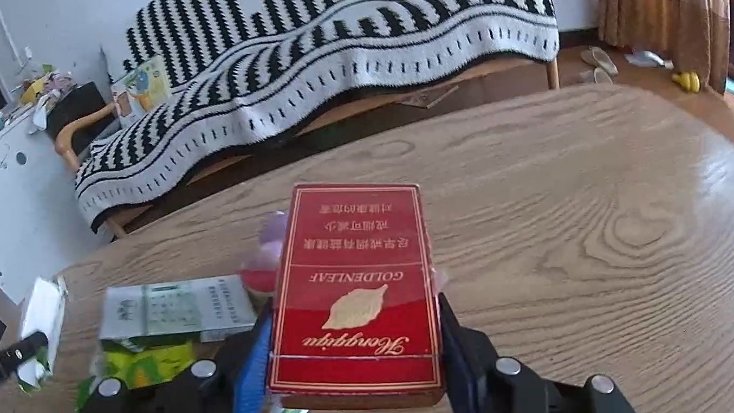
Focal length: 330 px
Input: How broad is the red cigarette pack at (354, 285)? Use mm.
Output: 62
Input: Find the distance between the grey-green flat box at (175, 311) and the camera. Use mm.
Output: 180
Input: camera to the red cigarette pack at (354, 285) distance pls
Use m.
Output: 0.126
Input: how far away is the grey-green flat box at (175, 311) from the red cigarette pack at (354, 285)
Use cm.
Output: 12.8
